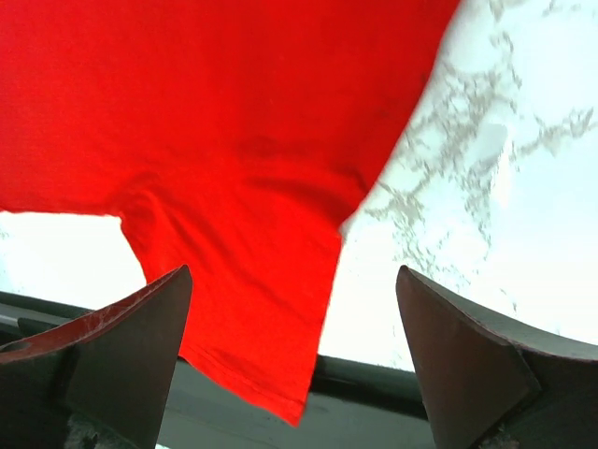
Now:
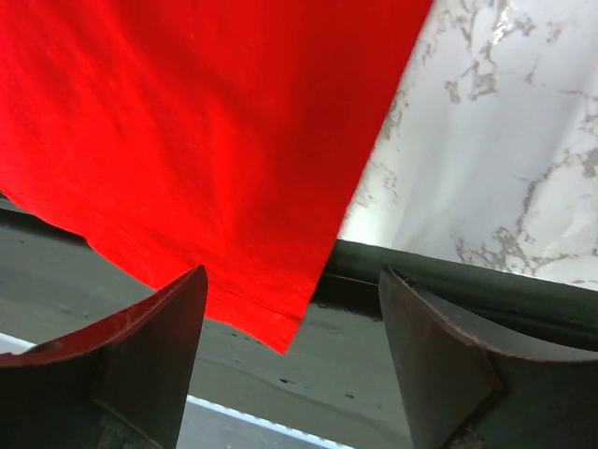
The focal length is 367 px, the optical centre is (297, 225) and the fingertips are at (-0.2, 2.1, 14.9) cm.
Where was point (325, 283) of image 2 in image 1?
[318, 381]
